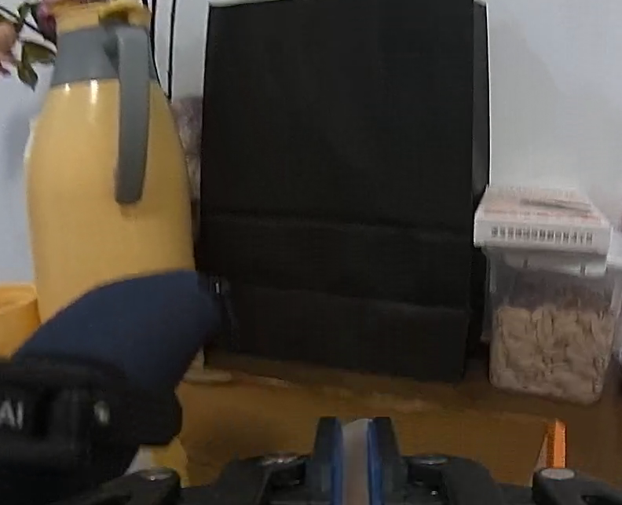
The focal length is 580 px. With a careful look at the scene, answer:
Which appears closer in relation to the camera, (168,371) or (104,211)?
(168,371)

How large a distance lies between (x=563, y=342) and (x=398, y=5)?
0.29m

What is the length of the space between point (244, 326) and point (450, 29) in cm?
31.8

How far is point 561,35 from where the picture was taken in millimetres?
482

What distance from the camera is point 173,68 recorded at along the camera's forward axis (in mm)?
643

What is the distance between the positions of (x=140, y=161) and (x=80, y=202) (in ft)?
0.21

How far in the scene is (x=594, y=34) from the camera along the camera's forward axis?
0.47 meters

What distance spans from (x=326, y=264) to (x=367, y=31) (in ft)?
0.65

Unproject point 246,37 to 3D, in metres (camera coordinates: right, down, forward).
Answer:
(-0.060, -0.194, 0.500)

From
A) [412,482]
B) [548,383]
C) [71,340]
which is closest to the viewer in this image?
[412,482]

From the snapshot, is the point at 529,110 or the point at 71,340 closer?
the point at 71,340

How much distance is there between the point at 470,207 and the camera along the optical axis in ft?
1.42

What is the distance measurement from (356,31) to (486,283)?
0.23m

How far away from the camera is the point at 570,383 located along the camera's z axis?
412 mm

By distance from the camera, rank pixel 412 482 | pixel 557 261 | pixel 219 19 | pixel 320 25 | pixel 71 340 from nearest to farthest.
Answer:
1. pixel 412 482
2. pixel 71 340
3. pixel 557 261
4. pixel 320 25
5. pixel 219 19

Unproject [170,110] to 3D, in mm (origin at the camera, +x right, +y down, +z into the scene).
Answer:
(-113, -114, 450)

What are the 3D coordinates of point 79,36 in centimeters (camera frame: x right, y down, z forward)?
(-18.1, -16.9, 40.8)

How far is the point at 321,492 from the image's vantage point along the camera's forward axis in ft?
0.30

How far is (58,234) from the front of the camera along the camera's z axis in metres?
0.42

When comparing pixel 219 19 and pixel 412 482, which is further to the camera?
pixel 219 19

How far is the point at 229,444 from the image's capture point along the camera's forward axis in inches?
13.30

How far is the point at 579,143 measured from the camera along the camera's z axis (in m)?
0.50

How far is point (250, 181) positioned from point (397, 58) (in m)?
0.17
